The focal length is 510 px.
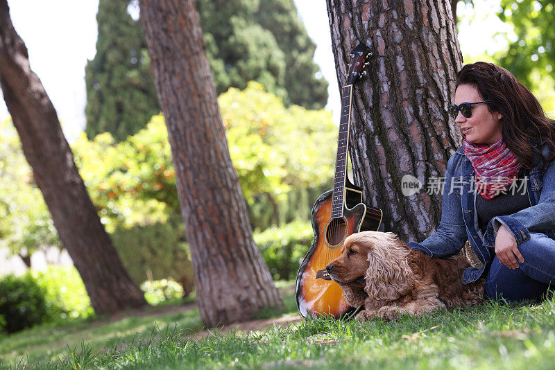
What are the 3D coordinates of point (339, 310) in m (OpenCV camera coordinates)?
(0.39, 0.79, 3.21)

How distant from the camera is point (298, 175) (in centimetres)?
1547

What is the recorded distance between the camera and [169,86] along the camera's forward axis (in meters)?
6.10

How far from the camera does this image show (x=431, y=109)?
3.46 m

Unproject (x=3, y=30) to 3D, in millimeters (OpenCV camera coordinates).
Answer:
(-4771, -2691, 8891)

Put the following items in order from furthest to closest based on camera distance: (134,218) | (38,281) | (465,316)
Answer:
(134,218)
(38,281)
(465,316)

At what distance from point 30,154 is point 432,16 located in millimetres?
7608

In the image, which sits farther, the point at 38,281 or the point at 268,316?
the point at 38,281

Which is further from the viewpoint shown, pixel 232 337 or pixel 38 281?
pixel 38 281

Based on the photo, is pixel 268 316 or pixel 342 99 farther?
pixel 268 316

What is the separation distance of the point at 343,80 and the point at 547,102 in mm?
19787

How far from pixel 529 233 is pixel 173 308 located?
25.4ft

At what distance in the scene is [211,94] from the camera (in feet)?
20.7

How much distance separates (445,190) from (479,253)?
43cm

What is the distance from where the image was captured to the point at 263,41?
22.3 metres

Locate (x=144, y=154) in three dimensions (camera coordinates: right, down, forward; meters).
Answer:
(-2.79, -0.63, 10.73)

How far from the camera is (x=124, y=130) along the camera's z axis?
20375mm

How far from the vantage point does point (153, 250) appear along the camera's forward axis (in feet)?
51.9

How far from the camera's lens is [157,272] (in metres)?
15.8

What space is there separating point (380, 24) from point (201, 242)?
3.39m

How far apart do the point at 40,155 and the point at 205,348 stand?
7199mm

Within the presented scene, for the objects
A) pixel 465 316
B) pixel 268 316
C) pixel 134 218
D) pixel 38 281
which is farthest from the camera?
pixel 134 218

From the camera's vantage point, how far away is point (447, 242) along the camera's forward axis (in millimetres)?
3072
